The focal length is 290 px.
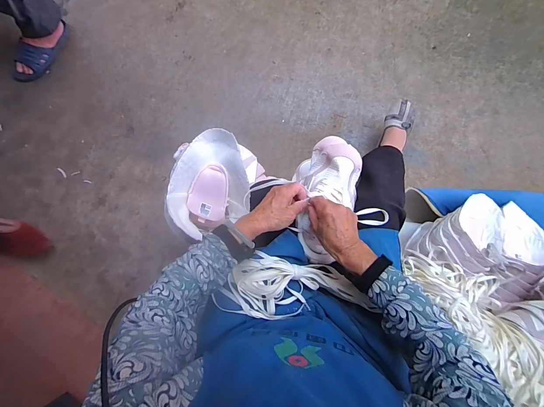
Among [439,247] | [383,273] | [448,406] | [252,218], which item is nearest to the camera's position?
[448,406]

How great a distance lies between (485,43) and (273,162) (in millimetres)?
890

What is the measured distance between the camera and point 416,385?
1.258ft

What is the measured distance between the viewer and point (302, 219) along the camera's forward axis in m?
0.565

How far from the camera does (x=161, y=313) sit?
390mm

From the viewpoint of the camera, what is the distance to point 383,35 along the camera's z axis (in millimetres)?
1072

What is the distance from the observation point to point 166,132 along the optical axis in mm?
1021

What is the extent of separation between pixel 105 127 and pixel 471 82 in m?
1.307

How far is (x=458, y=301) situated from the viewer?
583 millimetres

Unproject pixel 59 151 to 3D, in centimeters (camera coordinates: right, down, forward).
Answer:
(-75.2, -18.5, 102.1)

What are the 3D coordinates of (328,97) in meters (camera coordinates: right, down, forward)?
(0.199, -0.378, 1.022)

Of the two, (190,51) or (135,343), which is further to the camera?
(190,51)

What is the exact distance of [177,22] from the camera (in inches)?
43.68

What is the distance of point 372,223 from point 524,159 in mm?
781

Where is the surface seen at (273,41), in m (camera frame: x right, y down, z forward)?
(0.006, -0.613, 1.088)

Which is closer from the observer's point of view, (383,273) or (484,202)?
(383,273)

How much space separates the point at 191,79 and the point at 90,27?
1.560 ft

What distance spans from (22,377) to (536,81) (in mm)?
1935

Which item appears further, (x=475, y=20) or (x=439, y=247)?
(x=475, y=20)

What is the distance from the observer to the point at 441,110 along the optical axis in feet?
3.278

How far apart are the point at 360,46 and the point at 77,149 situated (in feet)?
3.560

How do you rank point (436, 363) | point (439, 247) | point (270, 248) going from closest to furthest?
1. point (436, 363)
2. point (270, 248)
3. point (439, 247)

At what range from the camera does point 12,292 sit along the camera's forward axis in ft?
3.025
